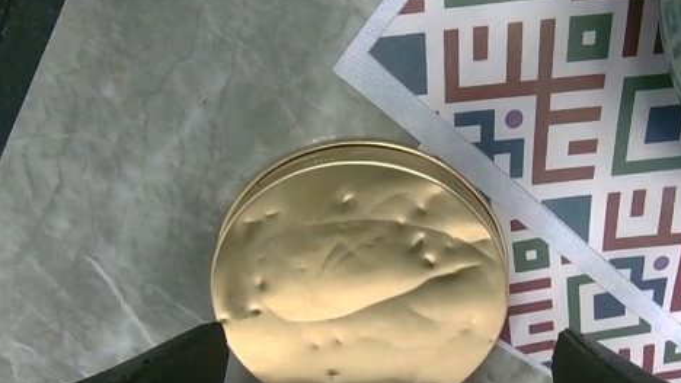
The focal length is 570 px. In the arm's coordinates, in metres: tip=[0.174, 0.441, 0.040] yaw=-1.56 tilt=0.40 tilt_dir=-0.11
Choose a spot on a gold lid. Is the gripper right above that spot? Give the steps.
Gold lid: pixel (360, 275)
Where the gripper would land: (385, 313)
Gap right in the picture ≈ -0.007 m
Gap up in the picture ≈ 0.012 m
Picture right, in the arm's axes = (cos(yaw), sin(yaw)) = (cos(-1.56), sin(-1.56)) = (0.011, -1.000)
Picture up, in the arm's axes = (-sin(yaw), cos(yaw)) = (1.000, 0.011)
Move = gap right · picture right + gap up · picture up = -0.007 · (0.011, -1.000) + 0.012 · (1.000, 0.011) = (0.012, 0.007) m
New position = tip + move = (0.174, 0.441) + (0.012, 0.007) = (0.186, 0.448) m
Distance to move = √(0.012² + 0.007²) = 0.014 m
Lined up (within 0.02 m)? 0.014 < 0.02, so yes
